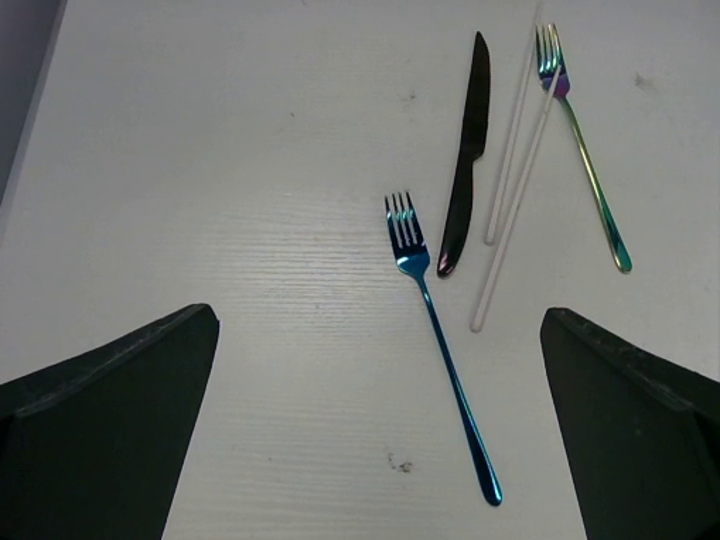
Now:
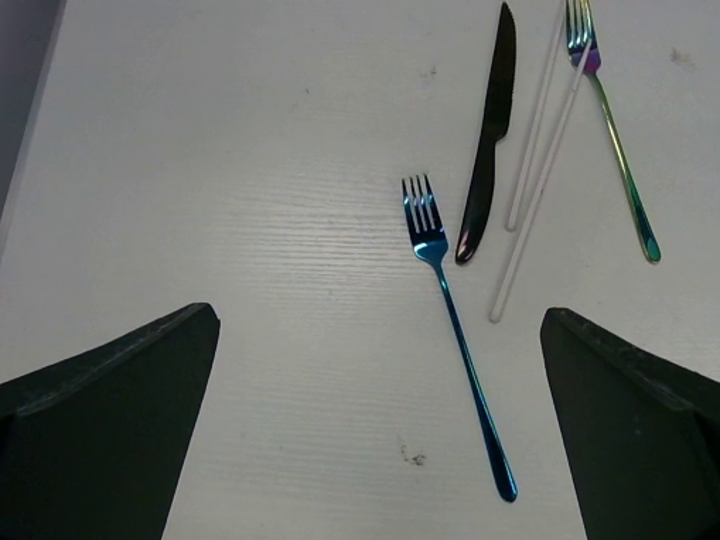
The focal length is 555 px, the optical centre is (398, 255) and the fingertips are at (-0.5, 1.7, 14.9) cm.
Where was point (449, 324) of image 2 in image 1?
[433, 335]
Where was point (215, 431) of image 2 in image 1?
[205, 444]
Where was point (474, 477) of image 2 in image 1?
[460, 482]
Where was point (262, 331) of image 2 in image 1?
[251, 345]
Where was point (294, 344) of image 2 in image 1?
[283, 356]
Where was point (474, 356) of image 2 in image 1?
[457, 365]
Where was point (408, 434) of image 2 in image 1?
[394, 442]
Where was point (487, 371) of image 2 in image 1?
[470, 379]
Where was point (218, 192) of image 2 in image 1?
[207, 211]
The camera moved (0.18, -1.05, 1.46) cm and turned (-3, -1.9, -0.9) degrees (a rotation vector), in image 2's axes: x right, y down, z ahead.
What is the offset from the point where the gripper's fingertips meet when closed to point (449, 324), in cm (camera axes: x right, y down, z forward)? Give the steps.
Match in image 1: (433, 335)
Lens distortion: small
Without the rotation = (433, 335) rotated by (3, 1.9, 0.9) degrees = (450, 306)
Shift in y = 306 - 324 = -18 px
Pixels from centre = 306 - 255 = 51 px
Depth = (focal length * move down - pixels from centre * move ahead) / shift = (555 * (-1.05) - 51 * 1.46) / (-18) = (-582.75 - 74.46) / (-18) = -657.21 / (-18) = 36.5 cm
Right of the camera = (x - centre x) * depth / focal length = (449 - 398) * 36.5 / 555 = 3.4 cm
Down from the camera = (y - centre y) * depth / focal length = (324 - 255) * 36.5 / 555 = 4.5 cm
Offset = (right, down, depth) - fingertips = (3.4, 4.5, 36.5) - (-0.5, 1.7, 14.9) = (3.9, 2.8, 21.6) cm
Between the fingers? no
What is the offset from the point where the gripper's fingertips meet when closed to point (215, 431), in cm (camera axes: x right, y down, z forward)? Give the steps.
Match in image 1: (205, 444)
Lens distortion: small
Without the rotation = (205, 444) rotated by (3, 1.9, 0.9) degrees = (226, 407)
Shift in y = 407 - 431 = -24 px
Pixels from centre = 407 - 255 = 152 px
Depth = (focal length * move down - pixels from centre * move ahead) / shift = (555 * (-1.05) - 152 * 1.46) / (-24) = (-582.75 - 221.92) / (-24) = -804.67 / (-24) = 33.5 cm
Right of the camera ≈ -11.2 cm
Down from the camera ≈ 10.7 cm
Offset = (right, down, depth) - fingertips = (-11.2, 10.7, 33.5) - (-0.5, 1.7, 14.9) = (-10.7, 9.0, 18.6) cm
Between the fingers? no
